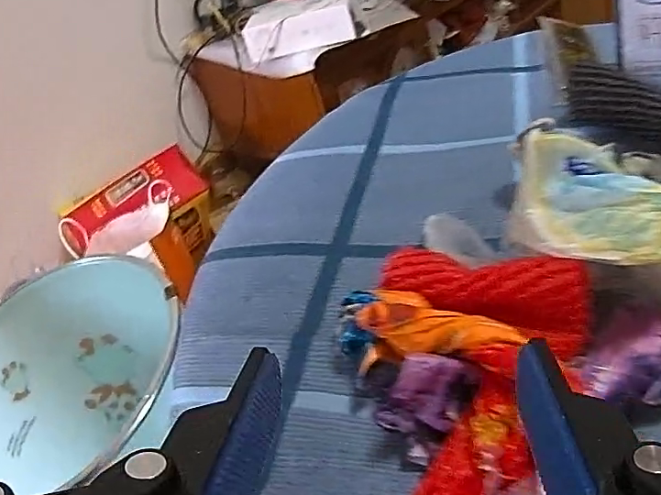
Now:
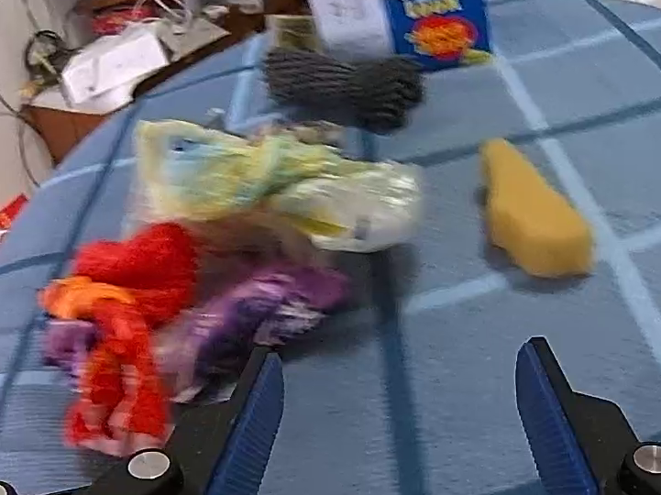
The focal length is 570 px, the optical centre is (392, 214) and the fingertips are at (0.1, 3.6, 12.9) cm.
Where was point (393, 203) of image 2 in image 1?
out of view
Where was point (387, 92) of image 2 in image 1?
out of view
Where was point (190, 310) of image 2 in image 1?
[578, 359]
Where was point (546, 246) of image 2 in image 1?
out of view
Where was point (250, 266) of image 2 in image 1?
[631, 314]
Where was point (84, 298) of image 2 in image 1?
[472, 335]
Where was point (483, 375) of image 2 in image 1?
out of view
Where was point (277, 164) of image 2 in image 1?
out of view
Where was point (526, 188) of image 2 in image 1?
out of view
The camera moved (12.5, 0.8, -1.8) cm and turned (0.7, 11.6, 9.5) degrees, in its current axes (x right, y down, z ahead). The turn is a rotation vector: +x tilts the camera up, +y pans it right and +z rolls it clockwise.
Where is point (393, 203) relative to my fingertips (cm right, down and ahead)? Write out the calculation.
In image 1: out of view, so can't triangulate
Estimated depth ≈ 22.9 cm
Right of the camera = (x − centre x) × depth ÷ focal length = (393 − 392) × 22.9 ÷ 570 = 0.0 cm
Down from the camera = (y − centre y) × depth ÷ focal length = (203 − 214) × 22.9 ÷ 570 = -0.4 cm
From the fingertips = (right, down, depth) − fingertips = (0.0, -0.4, 22.9) − (0.1, 3.6, 12.9) = (-0.1, -4.0, 10.0) cm
Would closing now pinch that exact spot? no
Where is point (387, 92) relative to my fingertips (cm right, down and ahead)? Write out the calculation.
In image 1: out of view, so can't triangulate
Estimated depth ≈ 36.1 cm
Right of the camera ≈ -0.3 cm
Down from the camera ≈ -7.9 cm
From the fingertips = (right, down, depth) − fingertips = (-0.3, -7.9, 36.1) − (0.1, 3.6, 12.9) = (-0.4, -11.5, 23.2) cm
Would closing now pinch that exact spot? no
